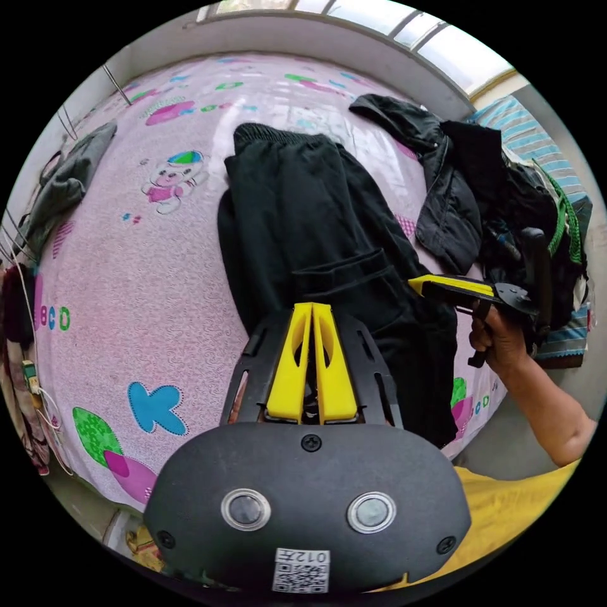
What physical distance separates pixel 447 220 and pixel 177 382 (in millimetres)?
548

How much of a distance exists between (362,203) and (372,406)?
0.840 ft

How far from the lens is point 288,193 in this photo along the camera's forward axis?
17.6 centimetres

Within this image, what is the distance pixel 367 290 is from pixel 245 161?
21.3 centimetres

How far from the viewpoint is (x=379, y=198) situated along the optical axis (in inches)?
8.96

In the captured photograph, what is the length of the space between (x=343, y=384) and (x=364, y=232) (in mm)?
220

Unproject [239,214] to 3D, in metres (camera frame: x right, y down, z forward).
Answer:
(-0.068, -0.098, 0.162)

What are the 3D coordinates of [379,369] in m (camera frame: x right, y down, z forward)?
(0.035, 0.029, 0.076)

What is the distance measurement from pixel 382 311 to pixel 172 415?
288 mm

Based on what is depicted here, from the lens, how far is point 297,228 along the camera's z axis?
0.177 m

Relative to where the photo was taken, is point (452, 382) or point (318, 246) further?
point (452, 382)

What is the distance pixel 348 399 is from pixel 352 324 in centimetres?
4.7

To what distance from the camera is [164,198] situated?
17.0 centimetres

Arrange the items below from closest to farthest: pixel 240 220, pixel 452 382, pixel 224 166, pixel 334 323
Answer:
1. pixel 334 323
2. pixel 240 220
3. pixel 224 166
4. pixel 452 382

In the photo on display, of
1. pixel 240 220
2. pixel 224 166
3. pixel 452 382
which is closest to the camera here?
pixel 240 220

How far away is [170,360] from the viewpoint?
16.0 cm

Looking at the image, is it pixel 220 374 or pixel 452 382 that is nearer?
pixel 220 374

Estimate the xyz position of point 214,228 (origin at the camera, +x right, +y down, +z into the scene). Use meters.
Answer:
(-0.110, -0.097, 0.185)

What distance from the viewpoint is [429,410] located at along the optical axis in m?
0.218

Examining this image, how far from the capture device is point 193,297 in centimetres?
17.5

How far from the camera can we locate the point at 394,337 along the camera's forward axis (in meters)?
0.208

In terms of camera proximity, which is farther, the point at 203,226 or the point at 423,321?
the point at 423,321

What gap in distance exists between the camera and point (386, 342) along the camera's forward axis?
203 millimetres
